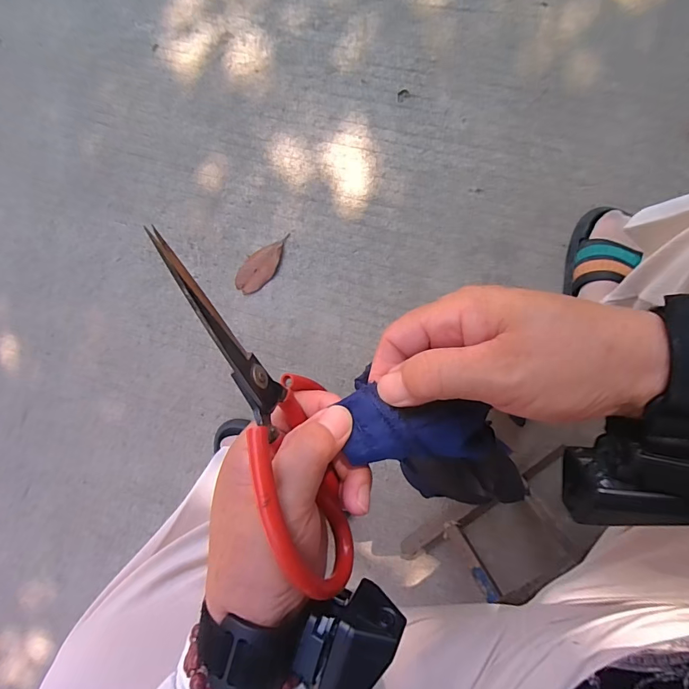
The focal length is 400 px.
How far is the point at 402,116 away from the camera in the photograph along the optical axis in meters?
0.72

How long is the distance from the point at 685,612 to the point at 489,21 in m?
0.85

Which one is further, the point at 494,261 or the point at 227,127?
the point at 227,127

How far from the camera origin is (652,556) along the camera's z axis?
0.29m

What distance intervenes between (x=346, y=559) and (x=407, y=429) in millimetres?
84

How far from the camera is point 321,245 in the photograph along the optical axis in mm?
743

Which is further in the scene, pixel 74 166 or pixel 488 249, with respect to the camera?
pixel 74 166

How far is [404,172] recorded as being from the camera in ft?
2.36

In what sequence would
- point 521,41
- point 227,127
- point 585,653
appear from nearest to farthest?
point 585,653, point 521,41, point 227,127

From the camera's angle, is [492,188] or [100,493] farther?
[100,493]

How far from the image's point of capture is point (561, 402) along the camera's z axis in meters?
0.17

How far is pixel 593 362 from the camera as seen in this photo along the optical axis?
0.16m

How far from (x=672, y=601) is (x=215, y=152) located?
882mm

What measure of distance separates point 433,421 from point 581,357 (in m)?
0.07

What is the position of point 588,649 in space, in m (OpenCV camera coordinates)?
(0.155, 0.194, 0.256)

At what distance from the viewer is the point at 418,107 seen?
0.72m

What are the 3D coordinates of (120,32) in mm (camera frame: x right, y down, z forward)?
(-461, -641, 830)

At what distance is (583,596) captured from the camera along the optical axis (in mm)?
323

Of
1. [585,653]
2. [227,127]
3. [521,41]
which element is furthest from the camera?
[227,127]

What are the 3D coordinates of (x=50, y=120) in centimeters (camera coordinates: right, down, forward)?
(-62.8, -47.7, 86.1)

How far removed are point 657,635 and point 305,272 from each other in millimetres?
647

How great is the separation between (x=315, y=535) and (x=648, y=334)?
16.8cm

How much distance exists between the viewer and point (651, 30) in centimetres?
66.4
